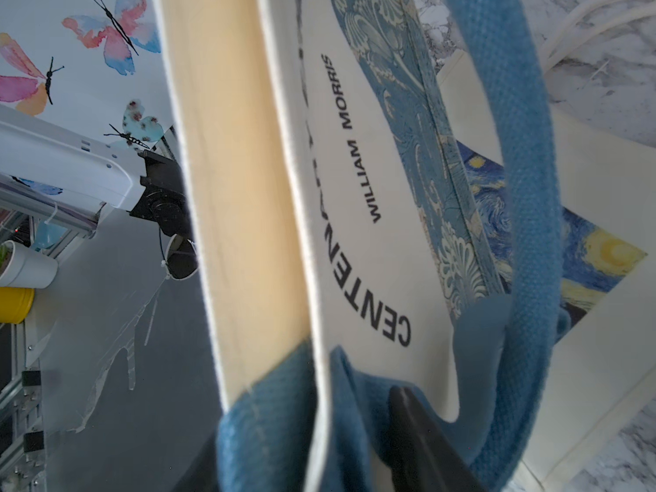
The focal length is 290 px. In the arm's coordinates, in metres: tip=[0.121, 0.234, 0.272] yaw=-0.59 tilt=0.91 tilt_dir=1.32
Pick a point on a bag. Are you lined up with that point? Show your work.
Bag: at (649, 196)
Spot straight below the gripper: (413, 380)
Gap right in the image: about 0.244 m
Gap up in the image: about 0.162 m
Image right, in the arm's axes = (cos(yaw), sin(yaw)) = (cos(-0.59), sin(-0.59)) = (0.831, -0.556)
Image up, in the arm's axes = (-sin(yaw), cos(yaw)) = (0.556, 0.831)
Move = gap right * image right + gap up * image up = 0.244 * (0.831, -0.556) + 0.162 * (0.556, 0.831) = (0.293, -0.001) m
Target = tip + move = (0.121, 0.234) + (0.293, -0.001) = (0.414, 0.233) m
Distance to move = sqrt(0.293^2 + (-0.001)^2) = 0.293 m
Lined up (within 0.02 m)? 0.293 >= 0.02, so no
